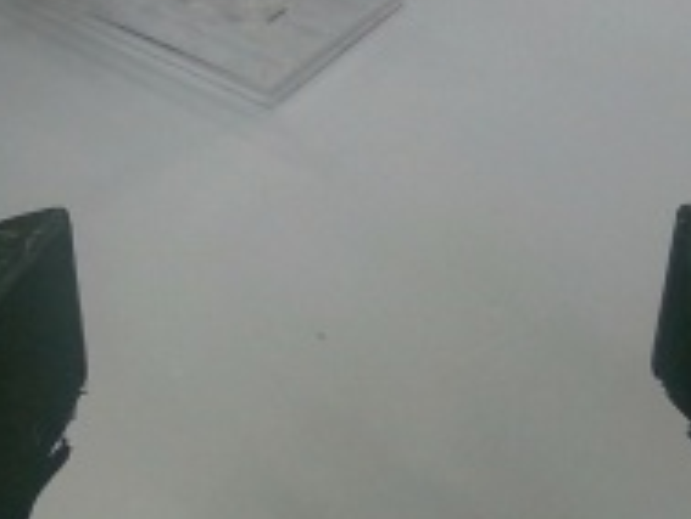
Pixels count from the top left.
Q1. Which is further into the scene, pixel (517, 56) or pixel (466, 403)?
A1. pixel (517, 56)

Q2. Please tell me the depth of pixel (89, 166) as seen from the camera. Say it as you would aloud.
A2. two hundred sixty millimetres

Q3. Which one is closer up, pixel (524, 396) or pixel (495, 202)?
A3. pixel (524, 396)

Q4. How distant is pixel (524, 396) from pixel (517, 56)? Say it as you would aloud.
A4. one hundred forty-three millimetres

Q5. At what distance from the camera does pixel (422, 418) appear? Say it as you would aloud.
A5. one hundred ninety-two millimetres

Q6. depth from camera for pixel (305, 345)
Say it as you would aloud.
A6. two hundred eight millimetres

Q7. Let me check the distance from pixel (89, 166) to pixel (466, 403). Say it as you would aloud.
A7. one hundred forty-seven millimetres

